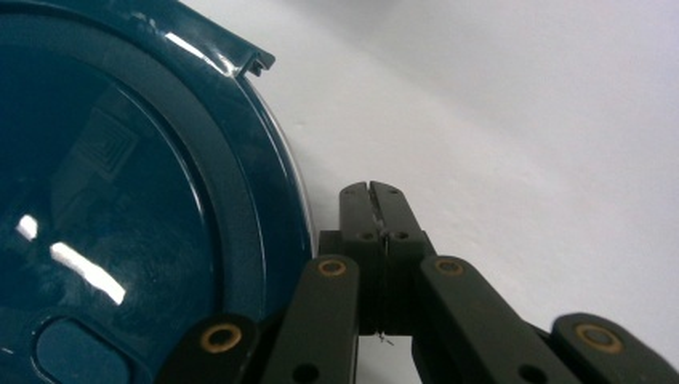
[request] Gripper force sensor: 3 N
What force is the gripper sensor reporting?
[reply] 3 N
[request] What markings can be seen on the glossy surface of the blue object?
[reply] Bright white light reflections
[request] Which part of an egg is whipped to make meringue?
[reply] The egg white
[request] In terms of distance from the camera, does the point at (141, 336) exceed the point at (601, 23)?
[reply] No
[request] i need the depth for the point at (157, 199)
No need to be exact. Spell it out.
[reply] Four inches
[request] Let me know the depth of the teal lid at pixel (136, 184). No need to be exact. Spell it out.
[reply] Four inches
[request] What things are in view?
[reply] A glossy dark blue round object, a black gripper and a white surface
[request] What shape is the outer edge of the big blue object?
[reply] Curved, like part of a circle
